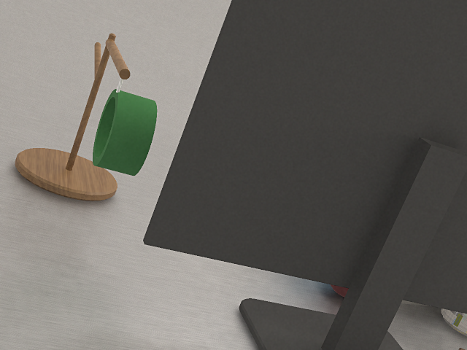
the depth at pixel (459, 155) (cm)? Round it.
79
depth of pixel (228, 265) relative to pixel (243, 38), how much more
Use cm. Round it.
32
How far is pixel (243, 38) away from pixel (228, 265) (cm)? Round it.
41
